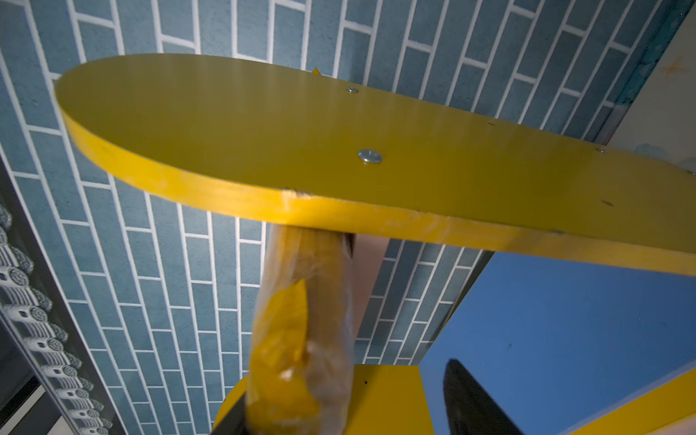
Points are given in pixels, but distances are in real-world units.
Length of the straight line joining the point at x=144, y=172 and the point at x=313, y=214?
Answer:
52 mm
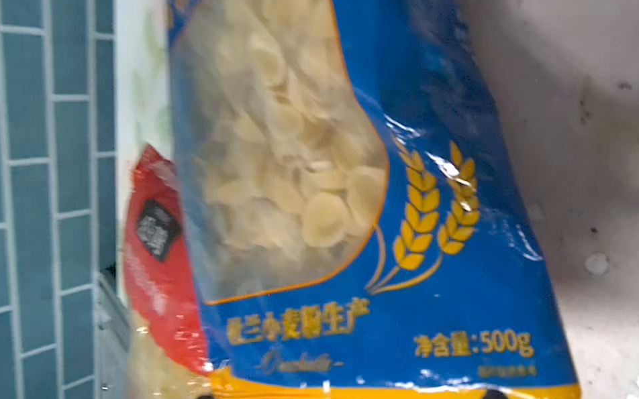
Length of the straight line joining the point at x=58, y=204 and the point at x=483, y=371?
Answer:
530 mm
